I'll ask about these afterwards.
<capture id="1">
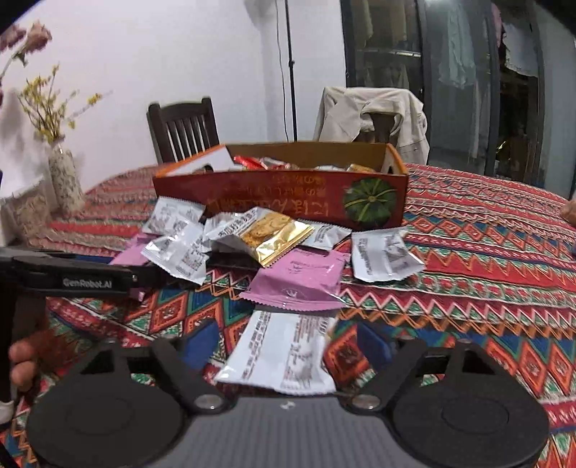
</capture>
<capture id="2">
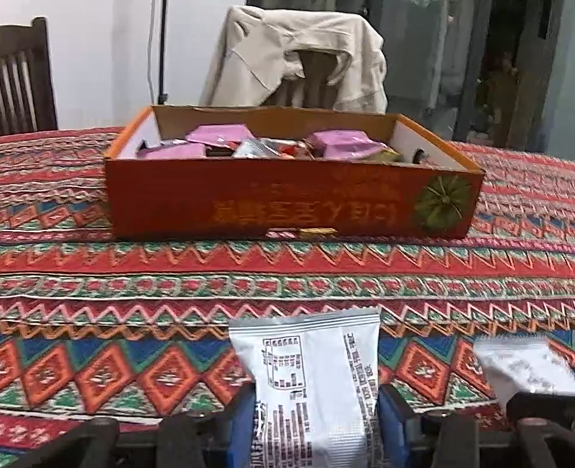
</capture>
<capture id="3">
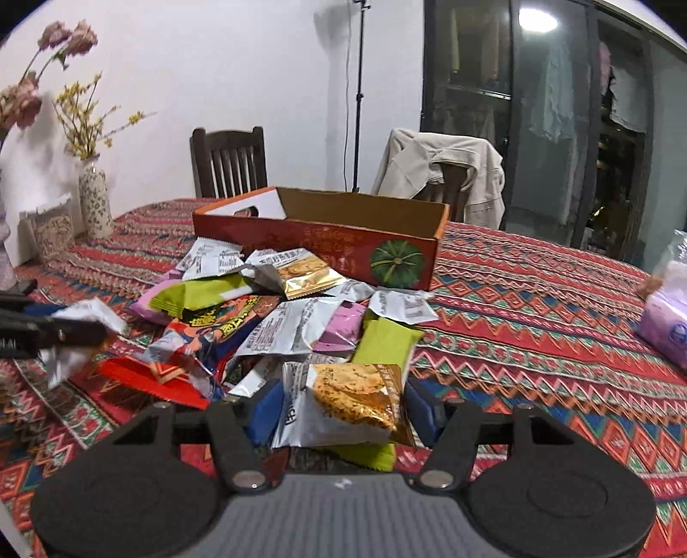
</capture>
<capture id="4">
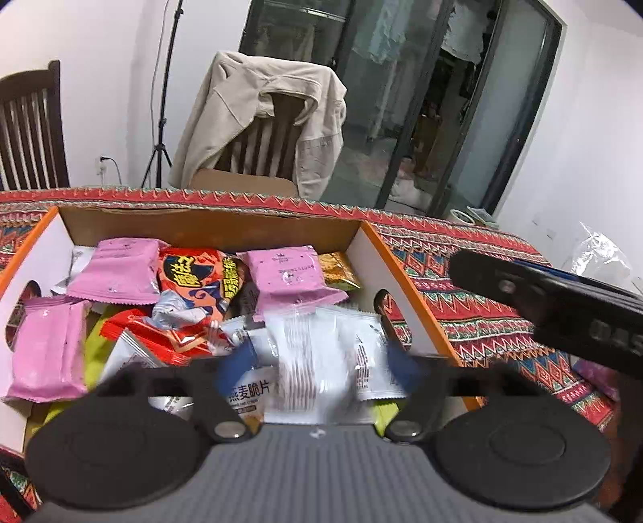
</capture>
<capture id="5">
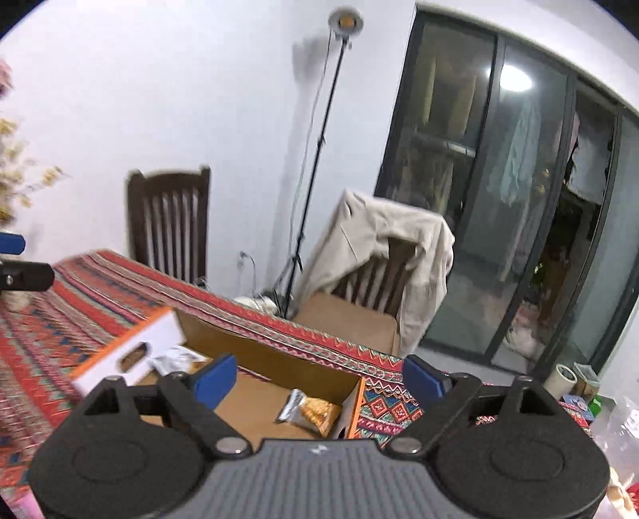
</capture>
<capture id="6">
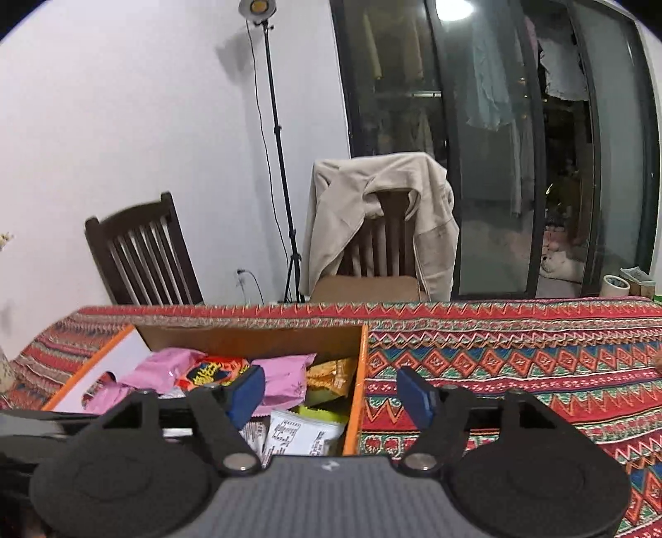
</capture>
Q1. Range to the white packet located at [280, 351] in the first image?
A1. 145 mm.

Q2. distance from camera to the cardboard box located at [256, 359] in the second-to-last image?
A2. 424 mm.

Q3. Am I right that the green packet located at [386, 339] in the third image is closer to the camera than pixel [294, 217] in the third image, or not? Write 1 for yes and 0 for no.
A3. 1

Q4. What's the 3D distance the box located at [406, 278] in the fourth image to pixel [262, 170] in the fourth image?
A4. 937 mm.

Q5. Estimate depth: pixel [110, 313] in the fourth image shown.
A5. 190 mm.

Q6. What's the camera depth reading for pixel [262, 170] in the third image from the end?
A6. 1055 mm.

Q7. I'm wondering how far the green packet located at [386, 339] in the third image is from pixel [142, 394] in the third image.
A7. 191 mm.

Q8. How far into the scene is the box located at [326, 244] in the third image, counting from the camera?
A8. 352 mm.

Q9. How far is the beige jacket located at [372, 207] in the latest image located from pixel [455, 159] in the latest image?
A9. 892 mm.

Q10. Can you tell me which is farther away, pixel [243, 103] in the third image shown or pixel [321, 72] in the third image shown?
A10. Pixel [321, 72] in the third image shown.

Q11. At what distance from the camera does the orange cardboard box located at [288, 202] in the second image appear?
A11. 351 mm.

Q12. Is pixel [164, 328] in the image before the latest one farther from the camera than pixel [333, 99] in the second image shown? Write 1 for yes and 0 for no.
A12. 0

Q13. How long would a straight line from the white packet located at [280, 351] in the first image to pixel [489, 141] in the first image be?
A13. 2184 mm.

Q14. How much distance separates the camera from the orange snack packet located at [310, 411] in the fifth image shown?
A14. 365 mm.

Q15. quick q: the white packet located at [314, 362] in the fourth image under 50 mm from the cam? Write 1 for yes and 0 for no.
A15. 0

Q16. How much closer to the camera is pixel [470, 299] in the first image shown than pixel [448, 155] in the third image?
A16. 990 mm.

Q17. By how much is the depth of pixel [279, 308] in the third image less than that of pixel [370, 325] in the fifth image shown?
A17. 858 mm.

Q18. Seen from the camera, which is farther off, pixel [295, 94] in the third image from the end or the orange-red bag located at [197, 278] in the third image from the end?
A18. Pixel [295, 94] in the third image from the end.

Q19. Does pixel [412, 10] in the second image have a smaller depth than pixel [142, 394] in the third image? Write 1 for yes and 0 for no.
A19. 0

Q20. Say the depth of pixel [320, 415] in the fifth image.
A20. 367 mm.

